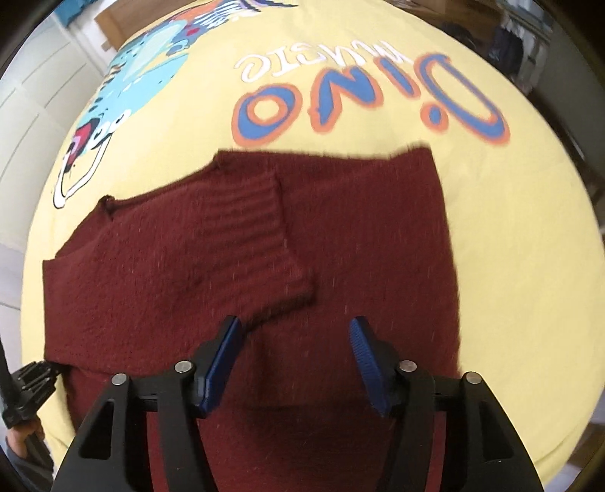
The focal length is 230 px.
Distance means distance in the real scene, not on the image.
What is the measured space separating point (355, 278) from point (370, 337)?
5.9cm

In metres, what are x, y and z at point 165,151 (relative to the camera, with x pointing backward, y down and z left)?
(-0.235, -0.134, 0.165)

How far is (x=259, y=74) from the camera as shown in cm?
25.4

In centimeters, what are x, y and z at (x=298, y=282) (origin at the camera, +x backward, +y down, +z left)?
(-15.3, 1.5, -0.1)

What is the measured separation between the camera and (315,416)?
13.4 centimetres

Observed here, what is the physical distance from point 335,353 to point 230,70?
0.411 metres

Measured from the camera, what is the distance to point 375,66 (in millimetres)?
230

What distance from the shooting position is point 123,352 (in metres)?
0.160

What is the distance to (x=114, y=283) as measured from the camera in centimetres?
17.8

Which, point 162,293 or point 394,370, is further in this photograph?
point 162,293

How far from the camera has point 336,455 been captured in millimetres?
123

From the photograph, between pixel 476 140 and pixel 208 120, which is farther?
pixel 208 120

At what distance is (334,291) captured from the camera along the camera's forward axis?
14.9 cm

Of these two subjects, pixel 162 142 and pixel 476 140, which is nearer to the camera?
pixel 476 140

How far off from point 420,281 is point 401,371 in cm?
8.0

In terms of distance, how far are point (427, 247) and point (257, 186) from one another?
0.439 feet

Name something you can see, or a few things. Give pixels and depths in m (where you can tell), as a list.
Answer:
- ribbed sleeve cuff (257, 227): 0.166 m
- sweater (378, 234): 0.147 m
- yellow cloth (529, 246)

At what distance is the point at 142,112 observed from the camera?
29.8 centimetres
